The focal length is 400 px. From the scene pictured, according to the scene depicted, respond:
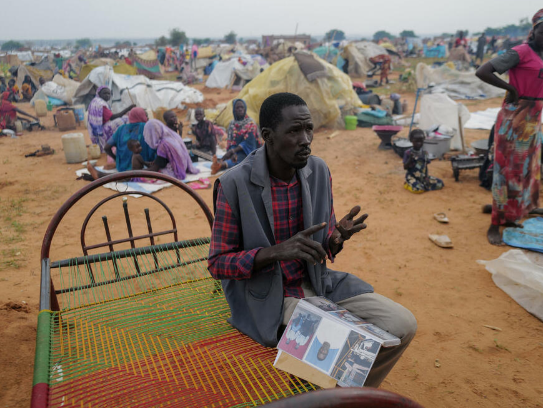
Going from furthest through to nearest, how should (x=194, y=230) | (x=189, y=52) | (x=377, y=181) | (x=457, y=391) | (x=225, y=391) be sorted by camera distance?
(x=189, y=52), (x=377, y=181), (x=194, y=230), (x=457, y=391), (x=225, y=391)

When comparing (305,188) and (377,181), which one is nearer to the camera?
(305,188)

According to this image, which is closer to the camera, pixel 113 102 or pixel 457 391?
pixel 457 391

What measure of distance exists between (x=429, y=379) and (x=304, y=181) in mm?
1636

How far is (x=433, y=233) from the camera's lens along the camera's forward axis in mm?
4808

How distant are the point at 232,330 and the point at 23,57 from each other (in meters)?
41.5

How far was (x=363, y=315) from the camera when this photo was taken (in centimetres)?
196

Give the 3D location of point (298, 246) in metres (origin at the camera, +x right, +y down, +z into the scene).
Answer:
(0.12, 0.18, 1.67)

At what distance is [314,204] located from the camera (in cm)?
208

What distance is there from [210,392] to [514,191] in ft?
12.5

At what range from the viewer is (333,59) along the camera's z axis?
23931 millimetres

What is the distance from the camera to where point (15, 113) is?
1223 cm

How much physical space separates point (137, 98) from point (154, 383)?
477 inches

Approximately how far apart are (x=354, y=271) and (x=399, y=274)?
448 mm

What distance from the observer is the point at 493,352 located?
277 centimetres

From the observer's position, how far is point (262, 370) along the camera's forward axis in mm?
1865

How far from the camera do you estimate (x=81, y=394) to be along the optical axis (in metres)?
1.80

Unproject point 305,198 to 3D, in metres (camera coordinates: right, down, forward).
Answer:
(0.17, -0.03, 1.99)

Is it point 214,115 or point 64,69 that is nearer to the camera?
point 214,115

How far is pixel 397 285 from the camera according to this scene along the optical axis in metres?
3.74

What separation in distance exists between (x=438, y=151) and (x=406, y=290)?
4879 millimetres

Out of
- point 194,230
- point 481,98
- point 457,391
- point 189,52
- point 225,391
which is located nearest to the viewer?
point 225,391

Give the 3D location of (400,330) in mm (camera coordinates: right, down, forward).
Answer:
(604, 593, 1831)
